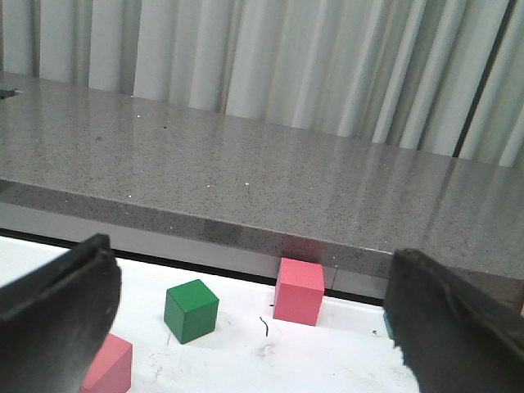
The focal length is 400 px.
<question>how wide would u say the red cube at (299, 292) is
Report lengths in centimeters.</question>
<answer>Roughly 6.2 centimeters.</answer>
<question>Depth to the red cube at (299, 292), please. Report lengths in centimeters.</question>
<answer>Roughly 53.0 centimeters.</answer>
